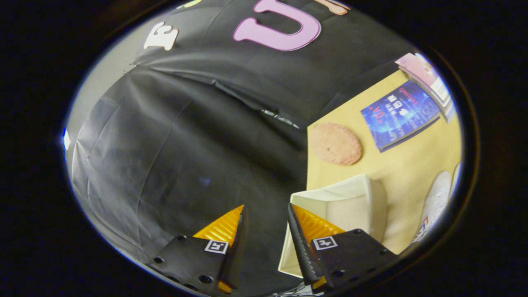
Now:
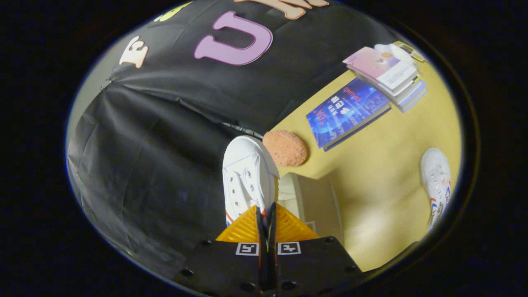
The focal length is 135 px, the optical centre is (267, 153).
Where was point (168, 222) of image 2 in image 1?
[189, 215]
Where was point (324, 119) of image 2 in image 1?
[382, 117]
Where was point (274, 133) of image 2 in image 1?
[327, 125]
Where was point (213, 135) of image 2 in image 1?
[251, 122]
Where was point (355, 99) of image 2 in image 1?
[412, 101]
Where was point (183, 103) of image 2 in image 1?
[219, 87]
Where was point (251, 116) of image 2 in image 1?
[295, 105]
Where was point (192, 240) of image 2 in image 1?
hidden
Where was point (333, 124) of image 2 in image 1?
[392, 125]
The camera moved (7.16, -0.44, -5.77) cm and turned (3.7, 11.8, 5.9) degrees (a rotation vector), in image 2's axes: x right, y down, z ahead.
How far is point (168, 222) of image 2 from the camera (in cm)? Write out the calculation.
Match in image 1: (189, 215)
Lens distortion: too large to triangulate
Estimated depth: about 36.2 cm
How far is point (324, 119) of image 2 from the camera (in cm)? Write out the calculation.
Match in image 1: (382, 117)
Lens distortion: too large to triangulate
Estimated depth: about 40.1 cm
